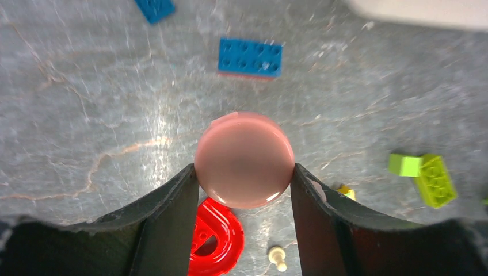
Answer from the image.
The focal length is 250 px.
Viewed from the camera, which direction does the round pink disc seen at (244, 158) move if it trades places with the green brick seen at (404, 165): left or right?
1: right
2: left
1
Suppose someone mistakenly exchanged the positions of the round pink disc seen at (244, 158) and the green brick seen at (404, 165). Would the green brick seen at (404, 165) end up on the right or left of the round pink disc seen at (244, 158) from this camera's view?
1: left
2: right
1
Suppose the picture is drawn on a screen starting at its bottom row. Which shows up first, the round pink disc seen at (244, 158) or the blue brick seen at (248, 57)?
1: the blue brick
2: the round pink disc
2
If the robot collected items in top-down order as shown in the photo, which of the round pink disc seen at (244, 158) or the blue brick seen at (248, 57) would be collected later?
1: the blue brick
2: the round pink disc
2
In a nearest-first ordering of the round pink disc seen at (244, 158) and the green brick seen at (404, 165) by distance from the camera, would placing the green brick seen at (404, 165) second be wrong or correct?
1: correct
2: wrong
1
